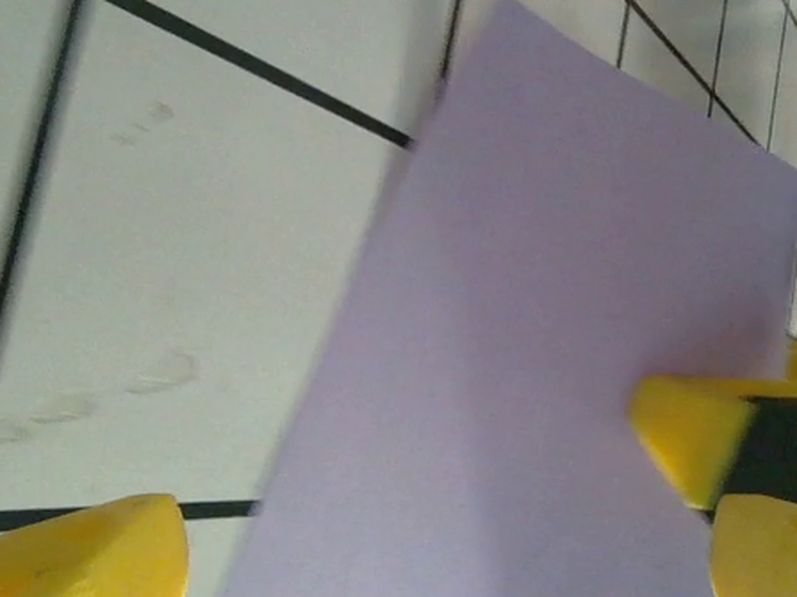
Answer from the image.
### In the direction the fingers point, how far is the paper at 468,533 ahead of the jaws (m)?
~0.09 m

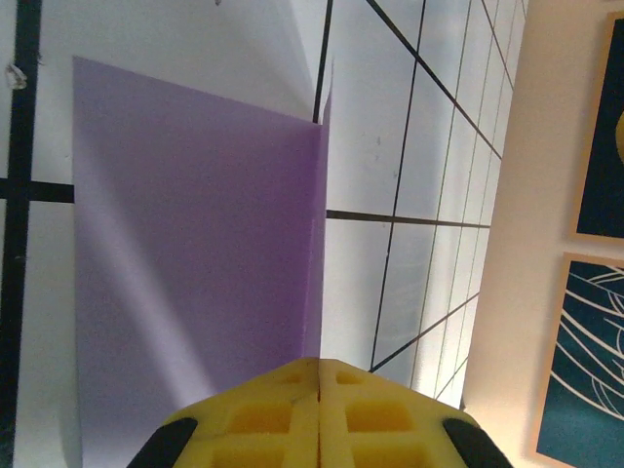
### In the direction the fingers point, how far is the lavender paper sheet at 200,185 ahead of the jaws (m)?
~0.04 m

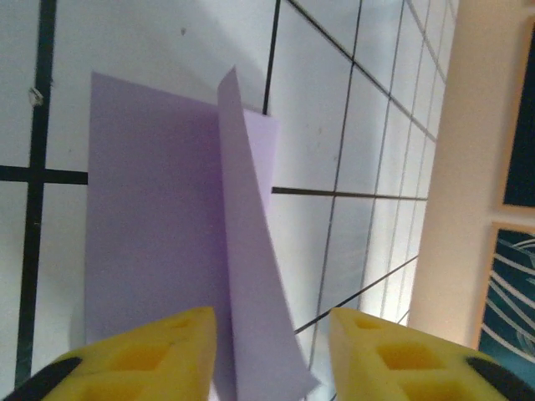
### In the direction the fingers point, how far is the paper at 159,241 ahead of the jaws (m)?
~0.04 m

